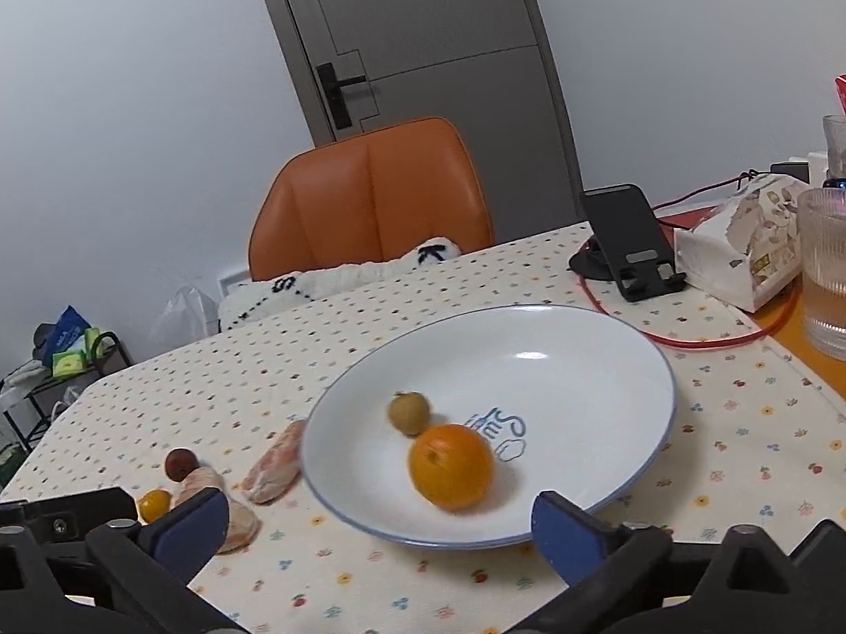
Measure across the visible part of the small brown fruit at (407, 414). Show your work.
Actual size ~ 2.6 cm
Endpoints: (394, 428), (424, 397)
Size in pixels = sqrt((424 - 394)**2 + (428 - 397)**2) = 43 px
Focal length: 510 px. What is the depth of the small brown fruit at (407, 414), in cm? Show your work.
Distance from the camera = focal length * actual size / size in pixels = 510 * 2.6 / 43 = 30.8 cm
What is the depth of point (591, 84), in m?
1.324
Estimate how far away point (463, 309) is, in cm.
46.2
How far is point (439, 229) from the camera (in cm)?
80.5
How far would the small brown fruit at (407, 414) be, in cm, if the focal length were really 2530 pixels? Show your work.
Distance from the camera = focal length * actual size / size in pixels = 2530 * 2.6 / 43 = 153.0 cm
